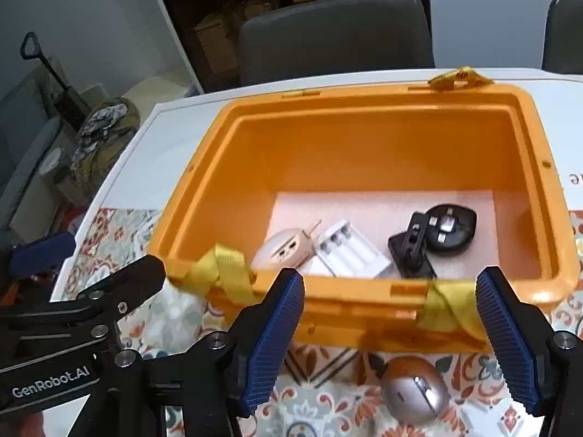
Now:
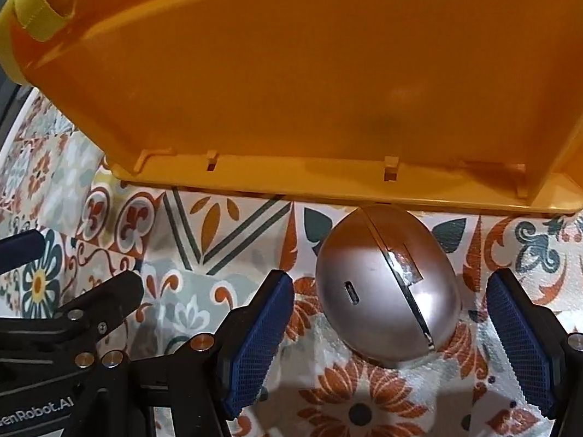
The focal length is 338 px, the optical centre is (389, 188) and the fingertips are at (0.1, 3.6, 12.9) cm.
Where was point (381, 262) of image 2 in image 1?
[412, 383]
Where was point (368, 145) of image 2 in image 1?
[402, 324]
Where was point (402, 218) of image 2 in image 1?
[420, 362]
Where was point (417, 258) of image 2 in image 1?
[428, 380]
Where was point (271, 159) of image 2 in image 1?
[347, 329]
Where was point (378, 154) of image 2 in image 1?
[407, 329]
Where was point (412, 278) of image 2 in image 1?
[426, 388]
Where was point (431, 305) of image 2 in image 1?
[436, 399]
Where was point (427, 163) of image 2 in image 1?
[432, 331]
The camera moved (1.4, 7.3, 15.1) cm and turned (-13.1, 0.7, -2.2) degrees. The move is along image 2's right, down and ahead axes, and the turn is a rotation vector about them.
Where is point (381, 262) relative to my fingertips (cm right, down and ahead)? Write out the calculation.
In image 1: (412, 383)
Lens distortion: too large to triangulate
Depth by eye ≈ 11.8 cm
Right of the camera = (x − centre x) × depth / focal length = (381 − 389) × 11.8 / 338 = -0.3 cm
Down from the camera = (y − centre y) × depth / focal length = (262 − 188) × 11.8 / 338 = 2.6 cm
From the fingertips = (right, down, depth) − fingertips = (-0.3, 2.6, 11.8) − (0.1, 3.6, 12.9) = (-0.4, -1.0, -1.1) cm
Would closing now pinch that exact spot? maybe
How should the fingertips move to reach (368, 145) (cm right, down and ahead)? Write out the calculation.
In image 1: (402, 324)
Lens distortion: too large to triangulate
Depth by eye ≈ 13.9 cm
Right of the camera = (x − centre x) × depth / focal length = (368 − 389) × 13.9 / 338 = -0.9 cm
Down from the camera = (y − centre y) × depth / focal length = (145 − 188) × 13.9 / 338 = -1.8 cm
From the fingertips = (right, down, depth) − fingertips = (-0.9, -1.8, 13.9) − (0.1, 3.6, 12.9) = (-1.0, -5.4, 1.0) cm
Would closing now pinch that exact spot? no
